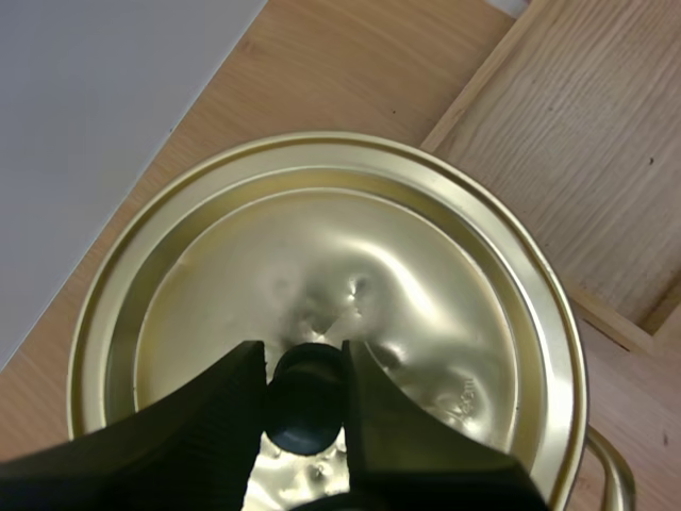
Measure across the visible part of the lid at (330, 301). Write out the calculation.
Physical size: about 15.3 cm
Endpoints: (101, 268), (578, 338)
Size in pixels = sqrt((578 - 101)^2 + (338 - 268)^2) = 482 px
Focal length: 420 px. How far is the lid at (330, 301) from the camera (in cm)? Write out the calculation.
Depth = focal length * physical size / size in pixels = 420 * 15.3 / 482 = 13.3 cm
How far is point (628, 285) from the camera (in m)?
0.221
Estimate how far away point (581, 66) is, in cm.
23.4
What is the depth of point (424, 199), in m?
0.132
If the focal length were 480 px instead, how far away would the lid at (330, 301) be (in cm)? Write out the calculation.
Depth = focal length * physical size / size in pixels = 480 * 15.3 / 482 = 15.2 cm
